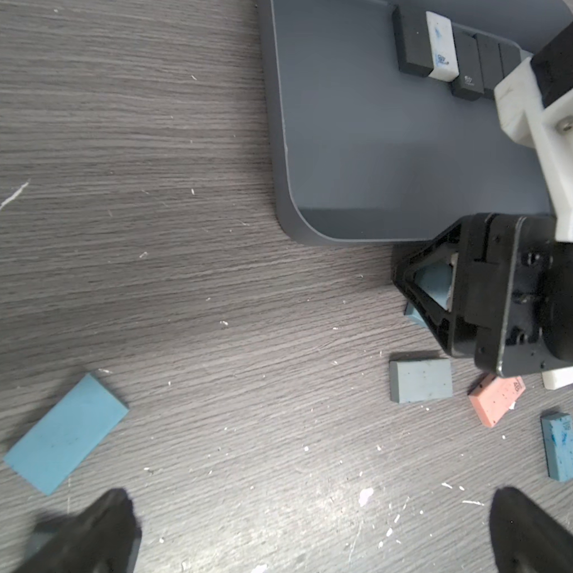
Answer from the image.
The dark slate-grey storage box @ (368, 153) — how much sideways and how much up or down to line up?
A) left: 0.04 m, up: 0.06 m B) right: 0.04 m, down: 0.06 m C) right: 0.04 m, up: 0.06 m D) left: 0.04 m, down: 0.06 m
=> C
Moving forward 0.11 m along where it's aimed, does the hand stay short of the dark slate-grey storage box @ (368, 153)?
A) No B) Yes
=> B
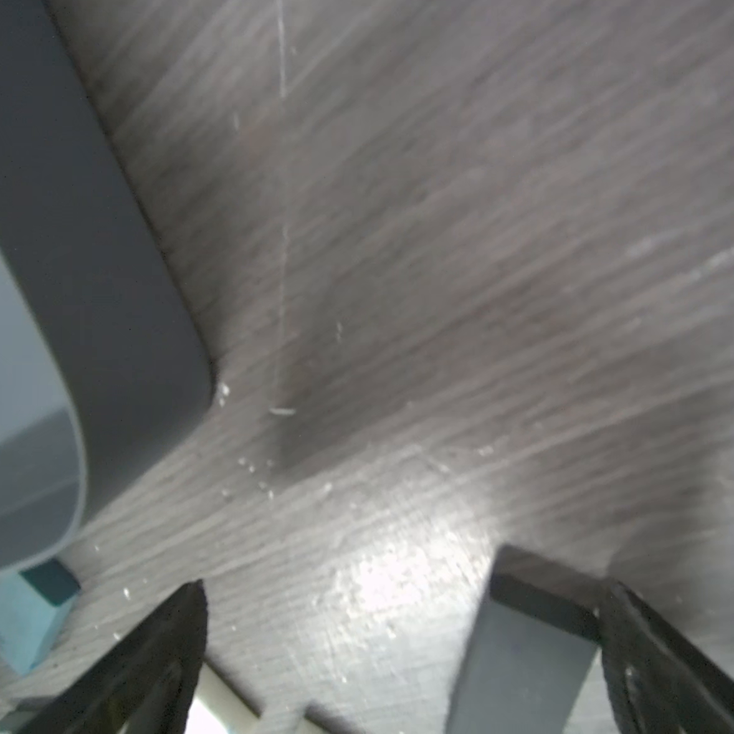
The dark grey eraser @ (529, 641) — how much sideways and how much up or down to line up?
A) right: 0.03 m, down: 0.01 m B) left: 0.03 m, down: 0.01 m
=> A
